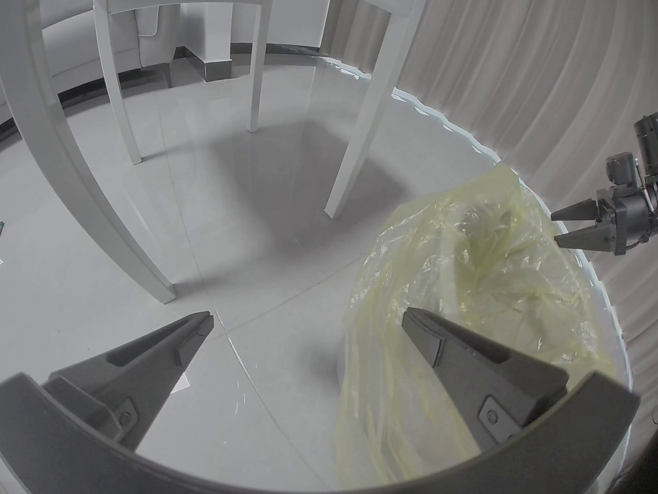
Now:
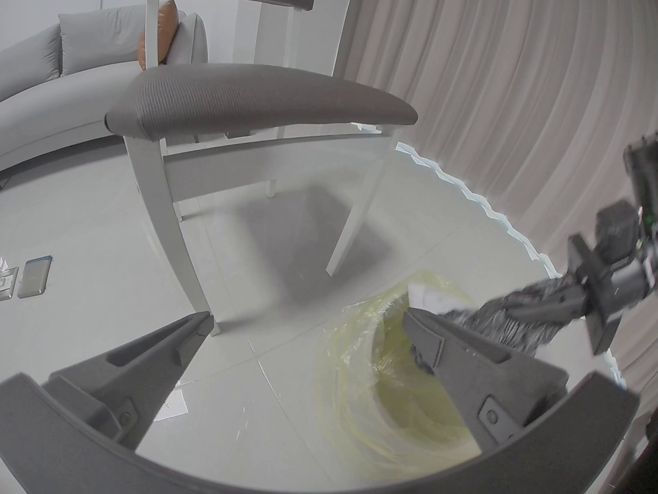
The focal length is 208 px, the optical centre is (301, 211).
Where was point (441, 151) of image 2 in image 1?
[447, 101]
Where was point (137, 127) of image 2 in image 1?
moved
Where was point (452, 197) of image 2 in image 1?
[461, 147]
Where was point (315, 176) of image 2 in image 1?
[307, 113]
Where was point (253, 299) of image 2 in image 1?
[225, 250]
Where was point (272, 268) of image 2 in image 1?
[251, 209]
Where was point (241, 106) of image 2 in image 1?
moved
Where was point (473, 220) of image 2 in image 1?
[486, 171]
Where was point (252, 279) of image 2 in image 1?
[225, 224]
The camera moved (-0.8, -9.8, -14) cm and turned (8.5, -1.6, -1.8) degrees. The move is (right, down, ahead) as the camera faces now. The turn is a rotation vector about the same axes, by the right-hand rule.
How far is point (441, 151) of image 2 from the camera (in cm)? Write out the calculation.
Same point in image 1: (447, 101)
Lens distortion: too large to triangulate
Depth ≈ 128.5 cm
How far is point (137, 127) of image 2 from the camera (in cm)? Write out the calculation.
Same point in image 1: it moved, so can't triangulate
Depth ≈ 10.8 cm
